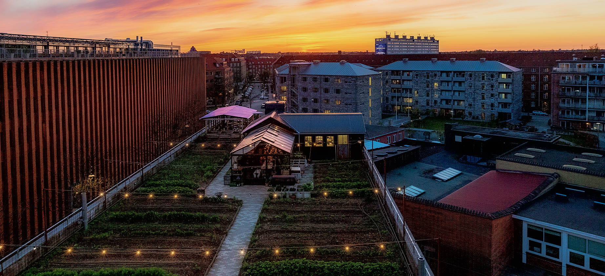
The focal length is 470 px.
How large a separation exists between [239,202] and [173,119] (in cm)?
1713

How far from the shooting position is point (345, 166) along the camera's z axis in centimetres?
3133

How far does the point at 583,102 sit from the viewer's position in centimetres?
5000

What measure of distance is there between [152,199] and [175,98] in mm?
17293

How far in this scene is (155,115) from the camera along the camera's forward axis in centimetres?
3459

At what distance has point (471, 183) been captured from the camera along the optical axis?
931 inches

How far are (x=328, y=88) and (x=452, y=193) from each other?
109 feet

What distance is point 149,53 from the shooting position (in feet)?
121

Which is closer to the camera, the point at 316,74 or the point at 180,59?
the point at 180,59

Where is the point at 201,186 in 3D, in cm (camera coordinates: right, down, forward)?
(-583, 281, 2708)

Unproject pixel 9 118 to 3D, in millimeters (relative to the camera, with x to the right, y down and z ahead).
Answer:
(-11176, -751, 17844)

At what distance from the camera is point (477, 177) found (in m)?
29.8

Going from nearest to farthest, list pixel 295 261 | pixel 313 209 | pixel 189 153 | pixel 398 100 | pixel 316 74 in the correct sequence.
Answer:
pixel 295 261 → pixel 313 209 → pixel 189 153 → pixel 316 74 → pixel 398 100

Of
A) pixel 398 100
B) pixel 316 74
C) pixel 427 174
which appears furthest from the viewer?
pixel 398 100

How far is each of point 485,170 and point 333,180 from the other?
11.4m

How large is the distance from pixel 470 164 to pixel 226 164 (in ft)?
57.3

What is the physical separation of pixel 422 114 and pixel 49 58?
5192 cm

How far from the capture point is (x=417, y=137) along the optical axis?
4894cm

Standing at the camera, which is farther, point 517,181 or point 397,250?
point 517,181

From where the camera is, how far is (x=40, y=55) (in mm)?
20953

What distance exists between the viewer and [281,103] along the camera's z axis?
49.9m

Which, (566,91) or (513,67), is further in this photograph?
(513,67)

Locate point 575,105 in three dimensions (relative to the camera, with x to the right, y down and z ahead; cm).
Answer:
(2937, -352, 5022)
